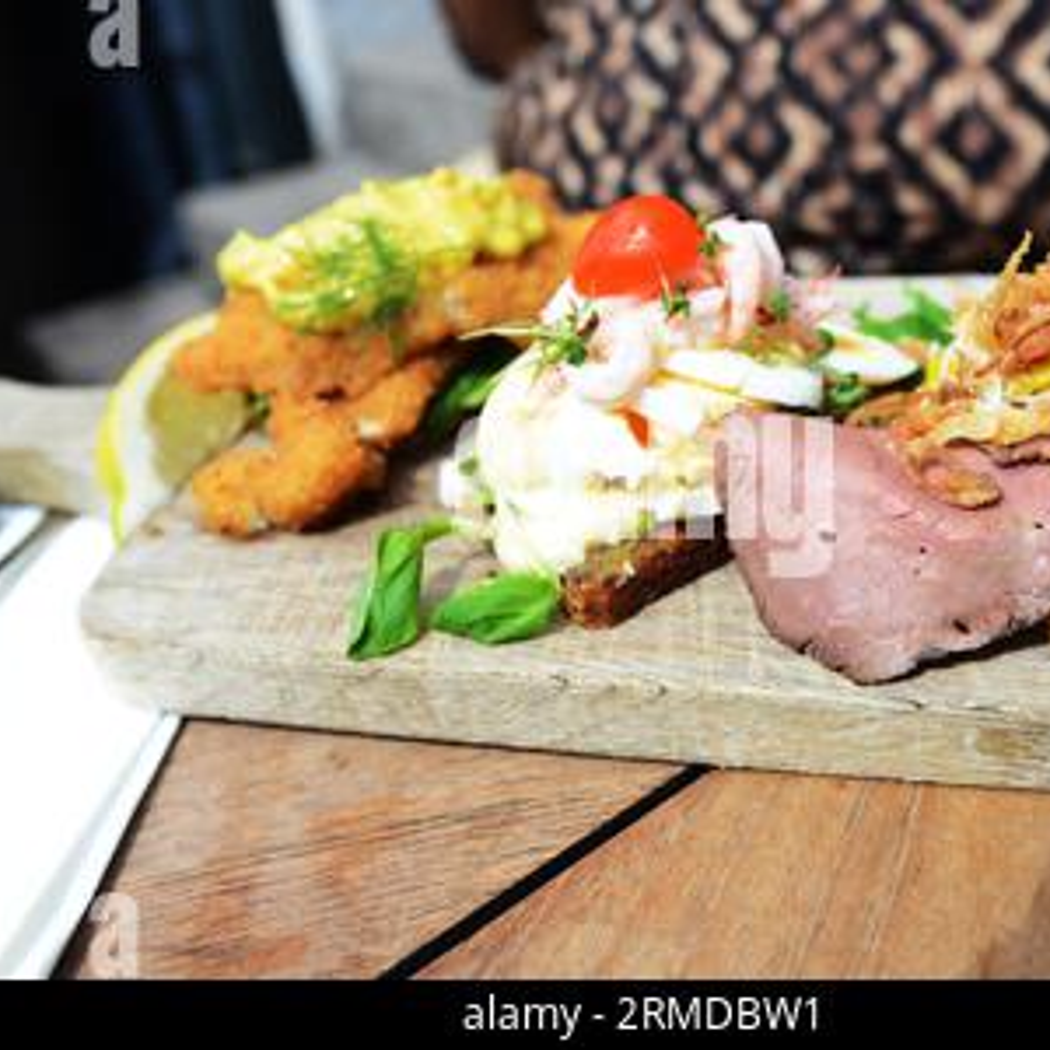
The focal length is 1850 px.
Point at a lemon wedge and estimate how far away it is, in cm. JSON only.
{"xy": [162, 428], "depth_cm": 45.2}
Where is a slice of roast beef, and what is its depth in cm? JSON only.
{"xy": [929, 551], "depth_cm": 35.3}
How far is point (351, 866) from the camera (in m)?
0.355
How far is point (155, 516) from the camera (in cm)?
43.6
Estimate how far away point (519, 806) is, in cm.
36.5
